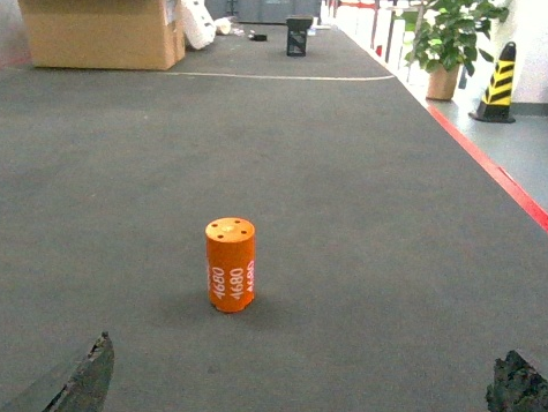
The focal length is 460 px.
Query: Camera distance of the small black bin seen at (x=299, y=34) in inches?
Result: 70 inches.
Query: Camera distance of pixel (x=220, y=289) in inches?
Result: 16 inches.
Query: Camera distance of pixel (x=19, y=319) in inches?
Result: 16 inches.
Query: Camera distance of pixel (x=337, y=99) in inches?
Result: 47 inches.
Query: Camera distance of pixel (x=80, y=231) in inches?
Result: 22 inches.
